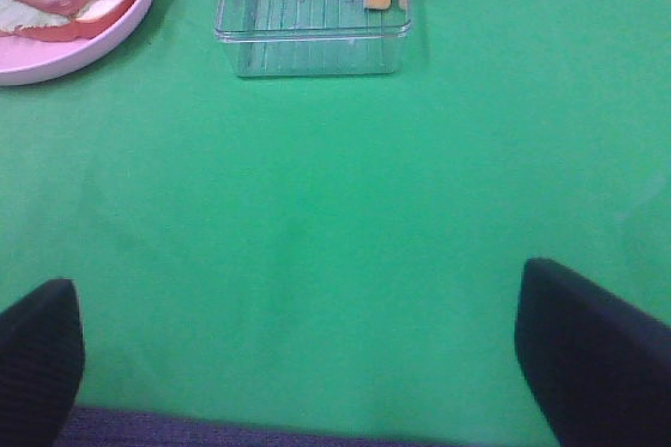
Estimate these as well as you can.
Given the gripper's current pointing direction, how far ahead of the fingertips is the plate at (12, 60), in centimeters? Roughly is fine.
Still 36 cm.
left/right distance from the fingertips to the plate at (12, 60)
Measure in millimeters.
I'd say 201 mm to the left.
